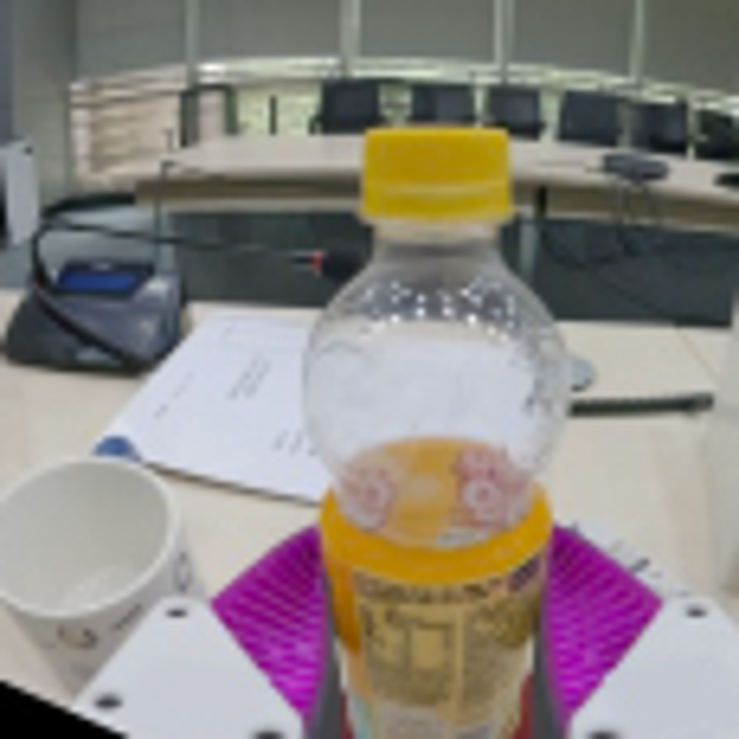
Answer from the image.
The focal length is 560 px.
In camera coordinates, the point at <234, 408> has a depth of 40.3 cm.
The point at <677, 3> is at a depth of 395.5 cm.
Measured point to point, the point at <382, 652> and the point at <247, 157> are 180.4 cm apart.
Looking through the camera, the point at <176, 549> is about 20.0 cm away.
